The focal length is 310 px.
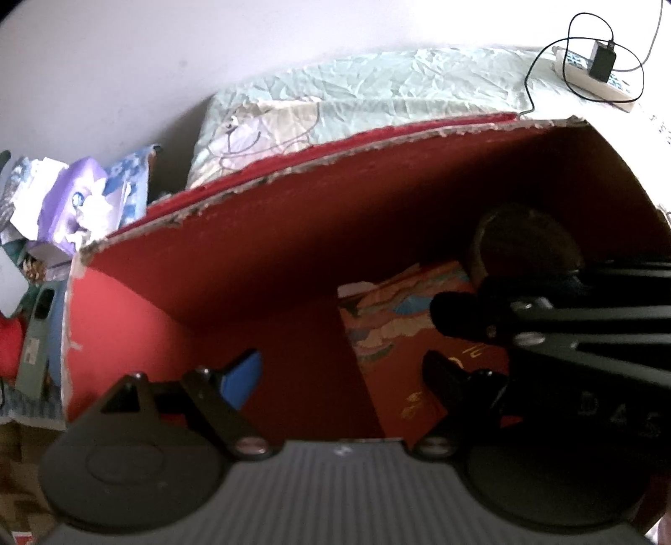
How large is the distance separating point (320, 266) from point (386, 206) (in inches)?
2.31

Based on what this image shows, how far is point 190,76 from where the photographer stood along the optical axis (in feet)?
1.25

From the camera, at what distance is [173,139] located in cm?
47.8

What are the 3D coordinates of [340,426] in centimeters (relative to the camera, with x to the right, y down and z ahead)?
(-0.4, 9.9, 19.2)

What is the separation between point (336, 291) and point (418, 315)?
0.245ft

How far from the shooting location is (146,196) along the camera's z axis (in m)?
0.35

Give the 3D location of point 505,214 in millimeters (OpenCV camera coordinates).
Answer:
(105, -41, 182)

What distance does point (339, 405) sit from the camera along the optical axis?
7.77 inches

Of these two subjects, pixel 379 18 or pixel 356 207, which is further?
pixel 379 18

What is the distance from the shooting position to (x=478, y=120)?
0.12 m

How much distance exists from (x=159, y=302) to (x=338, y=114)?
28.5cm

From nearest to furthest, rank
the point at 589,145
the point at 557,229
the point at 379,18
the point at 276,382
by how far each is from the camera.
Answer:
the point at 589,145 < the point at 557,229 < the point at 276,382 < the point at 379,18

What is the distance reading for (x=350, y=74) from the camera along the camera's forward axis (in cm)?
38.2

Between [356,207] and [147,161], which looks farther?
[147,161]

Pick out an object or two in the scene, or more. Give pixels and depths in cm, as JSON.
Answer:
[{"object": "open red cardboard box", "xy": [294, 172], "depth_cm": 12.1}, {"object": "dark round woven basket", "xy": [524, 239], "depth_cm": 19.5}]

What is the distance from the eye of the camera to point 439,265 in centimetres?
18.5

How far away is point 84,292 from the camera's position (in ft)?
0.38

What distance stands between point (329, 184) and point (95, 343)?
140 mm
